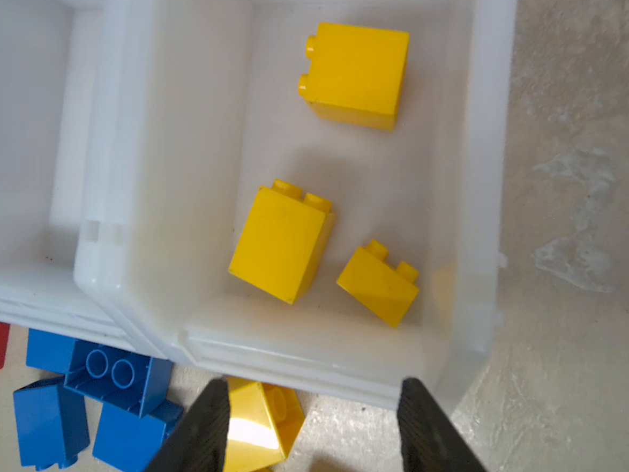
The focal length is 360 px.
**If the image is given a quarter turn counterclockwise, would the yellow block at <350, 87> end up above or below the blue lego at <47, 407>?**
Above

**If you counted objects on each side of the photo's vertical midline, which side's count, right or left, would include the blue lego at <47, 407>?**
Left

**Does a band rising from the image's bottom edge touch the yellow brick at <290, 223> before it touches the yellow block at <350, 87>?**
Yes

